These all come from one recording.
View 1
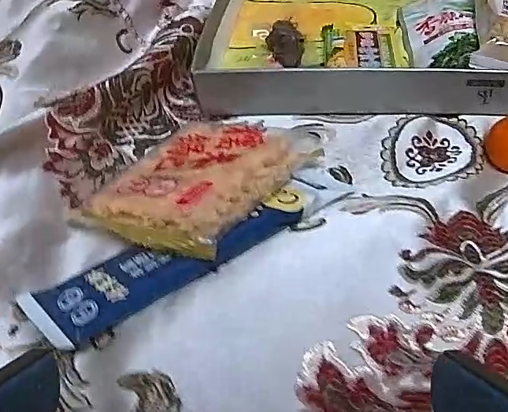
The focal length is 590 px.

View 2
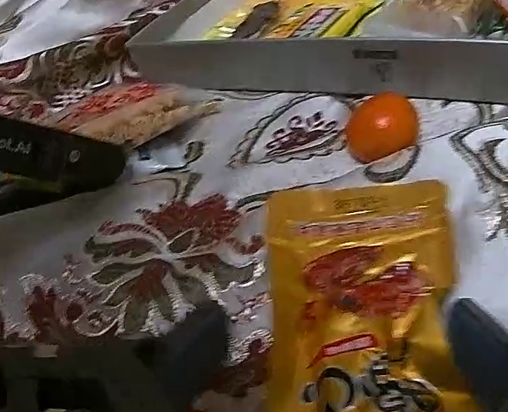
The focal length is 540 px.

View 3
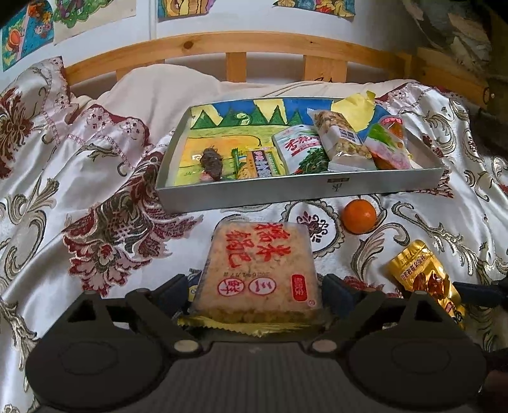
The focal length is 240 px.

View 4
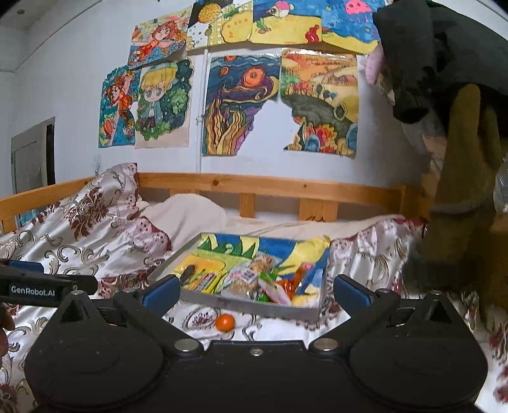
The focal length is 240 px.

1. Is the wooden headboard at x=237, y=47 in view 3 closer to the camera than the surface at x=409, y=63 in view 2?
no
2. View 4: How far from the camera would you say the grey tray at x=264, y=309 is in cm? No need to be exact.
39 cm
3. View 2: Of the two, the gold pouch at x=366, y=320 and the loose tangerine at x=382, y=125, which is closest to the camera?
the gold pouch
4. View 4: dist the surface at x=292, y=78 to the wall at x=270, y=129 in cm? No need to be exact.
19 cm
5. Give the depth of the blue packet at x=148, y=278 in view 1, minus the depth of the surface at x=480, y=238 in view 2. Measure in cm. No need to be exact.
8 cm
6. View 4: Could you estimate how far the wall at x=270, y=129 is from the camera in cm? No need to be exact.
75 cm
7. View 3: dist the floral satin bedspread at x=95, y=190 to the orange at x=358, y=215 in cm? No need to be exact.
28 cm
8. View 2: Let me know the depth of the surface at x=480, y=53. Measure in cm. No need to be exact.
23 cm
